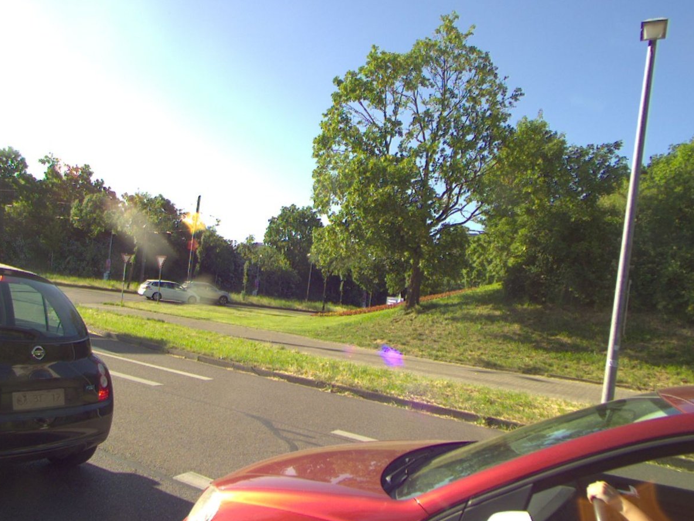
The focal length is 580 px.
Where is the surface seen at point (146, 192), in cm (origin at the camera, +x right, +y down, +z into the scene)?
(-1630, -539, 4582)

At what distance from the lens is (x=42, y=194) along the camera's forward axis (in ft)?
239

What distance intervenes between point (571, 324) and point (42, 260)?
66392 mm

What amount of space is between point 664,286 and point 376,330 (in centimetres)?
965

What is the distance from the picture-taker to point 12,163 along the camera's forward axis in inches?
2698

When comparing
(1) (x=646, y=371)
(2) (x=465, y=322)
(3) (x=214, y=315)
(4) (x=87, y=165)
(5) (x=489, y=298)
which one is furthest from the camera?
(4) (x=87, y=165)

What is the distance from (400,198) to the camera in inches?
918

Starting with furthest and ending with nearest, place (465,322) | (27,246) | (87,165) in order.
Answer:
1. (87,165)
2. (27,246)
3. (465,322)

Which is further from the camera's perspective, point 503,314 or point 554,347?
point 503,314

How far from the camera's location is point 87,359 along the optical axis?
160 inches

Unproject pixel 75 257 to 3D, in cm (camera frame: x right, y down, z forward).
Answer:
(-3471, -53, 7034)

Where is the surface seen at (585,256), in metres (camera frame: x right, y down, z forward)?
(7.94, -0.10, 20.93)

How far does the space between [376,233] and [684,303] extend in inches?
380

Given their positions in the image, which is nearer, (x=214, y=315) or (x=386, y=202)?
(x=386, y=202)

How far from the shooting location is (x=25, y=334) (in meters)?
3.52

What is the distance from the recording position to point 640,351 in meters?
17.7

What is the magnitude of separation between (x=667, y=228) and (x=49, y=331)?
2107 centimetres

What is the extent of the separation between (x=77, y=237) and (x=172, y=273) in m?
13.1

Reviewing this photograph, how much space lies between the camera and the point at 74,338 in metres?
4.07

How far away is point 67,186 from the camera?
71.7 m

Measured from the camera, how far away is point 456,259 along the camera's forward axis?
21.6 m

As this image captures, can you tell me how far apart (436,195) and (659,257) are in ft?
23.9

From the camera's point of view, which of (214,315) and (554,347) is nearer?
(554,347)
